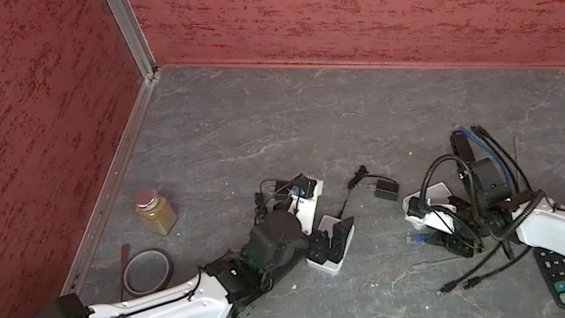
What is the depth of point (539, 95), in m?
1.190
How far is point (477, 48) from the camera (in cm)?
121.9
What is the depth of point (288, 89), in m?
1.196
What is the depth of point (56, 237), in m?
0.879
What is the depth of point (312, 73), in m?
1.232
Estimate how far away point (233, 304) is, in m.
0.599
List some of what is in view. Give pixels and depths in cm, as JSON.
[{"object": "blue ethernet cable", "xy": [464, 130], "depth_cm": 109.8}]
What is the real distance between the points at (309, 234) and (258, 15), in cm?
61.5
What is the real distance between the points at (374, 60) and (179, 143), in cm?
56.1
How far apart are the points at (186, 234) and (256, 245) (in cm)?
37.0
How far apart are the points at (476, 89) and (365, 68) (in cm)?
30.5
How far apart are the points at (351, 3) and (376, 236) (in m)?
0.555
